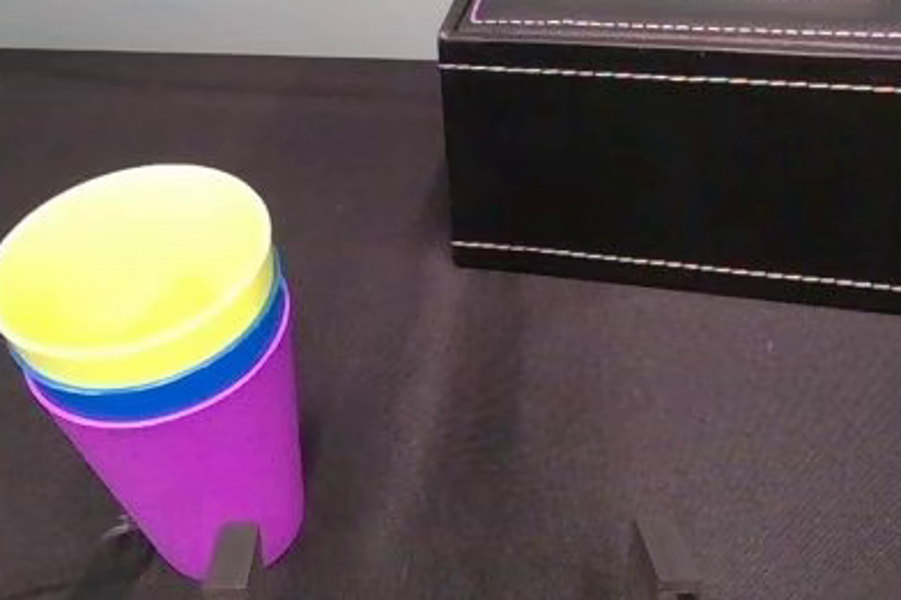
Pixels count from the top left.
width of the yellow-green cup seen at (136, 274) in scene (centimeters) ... 6.0
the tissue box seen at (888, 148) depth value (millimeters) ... 259
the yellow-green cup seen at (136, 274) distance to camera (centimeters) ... 23.2
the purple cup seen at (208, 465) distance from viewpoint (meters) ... 0.208
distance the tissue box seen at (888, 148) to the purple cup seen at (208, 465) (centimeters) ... 20.8
